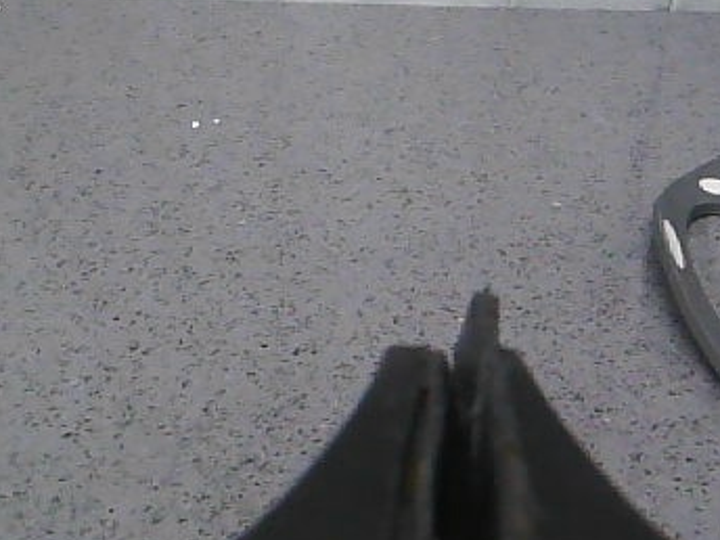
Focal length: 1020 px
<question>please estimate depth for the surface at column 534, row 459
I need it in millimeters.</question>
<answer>92</answer>
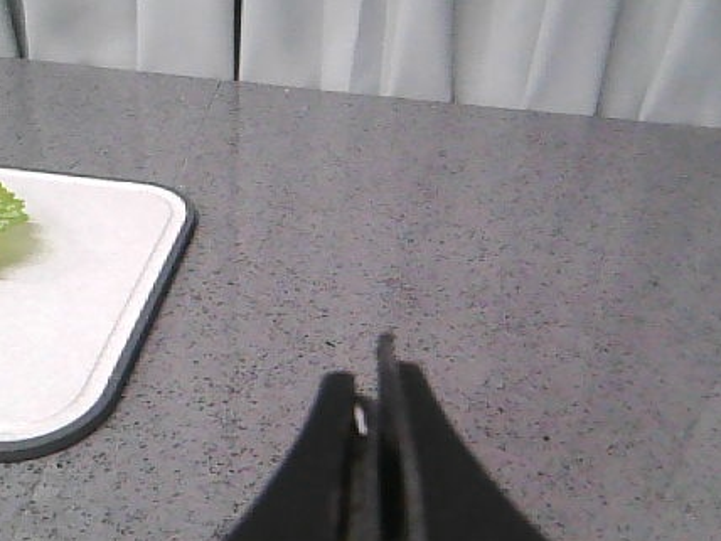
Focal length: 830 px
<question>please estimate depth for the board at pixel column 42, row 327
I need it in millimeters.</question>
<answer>449</answer>
